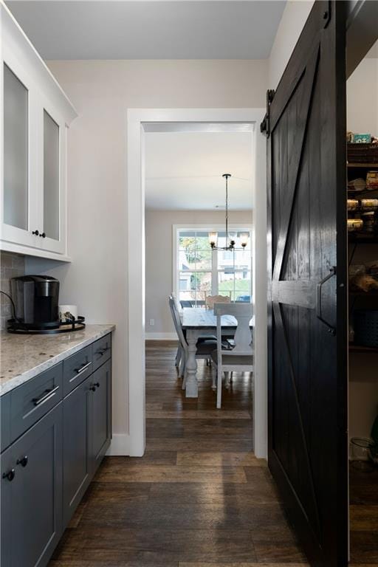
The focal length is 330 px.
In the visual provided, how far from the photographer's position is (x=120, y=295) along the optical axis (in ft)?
7.58

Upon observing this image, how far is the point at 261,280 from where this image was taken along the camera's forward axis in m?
2.28

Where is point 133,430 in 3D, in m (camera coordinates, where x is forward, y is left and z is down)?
(2.28, 0.38, 1.01)

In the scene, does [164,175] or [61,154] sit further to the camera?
[164,175]

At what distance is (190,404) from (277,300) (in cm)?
187

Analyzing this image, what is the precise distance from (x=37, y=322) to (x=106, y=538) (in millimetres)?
1152

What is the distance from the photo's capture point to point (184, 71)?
90.7 inches

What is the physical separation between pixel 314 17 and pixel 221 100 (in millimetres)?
1096

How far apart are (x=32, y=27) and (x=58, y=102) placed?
0.46 meters

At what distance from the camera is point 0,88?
57.4 inches

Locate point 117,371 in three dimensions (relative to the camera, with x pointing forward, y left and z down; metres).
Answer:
(2.30, 0.50, 0.62)

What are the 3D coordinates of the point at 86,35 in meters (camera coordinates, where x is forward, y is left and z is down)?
(2.07, 0.65, -1.56)

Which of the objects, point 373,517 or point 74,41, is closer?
point 373,517

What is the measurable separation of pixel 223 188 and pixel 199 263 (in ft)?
6.78

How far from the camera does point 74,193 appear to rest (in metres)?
2.31

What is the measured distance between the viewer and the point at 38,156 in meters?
1.83

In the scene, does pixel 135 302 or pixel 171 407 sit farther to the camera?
pixel 171 407

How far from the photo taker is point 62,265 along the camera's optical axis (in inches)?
91.2

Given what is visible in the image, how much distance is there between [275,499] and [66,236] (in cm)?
207

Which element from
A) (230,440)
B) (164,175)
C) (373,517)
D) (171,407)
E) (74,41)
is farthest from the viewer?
(164,175)

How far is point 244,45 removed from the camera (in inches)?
84.5

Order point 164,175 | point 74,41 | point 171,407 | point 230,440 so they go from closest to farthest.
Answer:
point 74,41 → point 230,440 → point 171,407 → point 164,175

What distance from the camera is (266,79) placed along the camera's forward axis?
7.52 ft
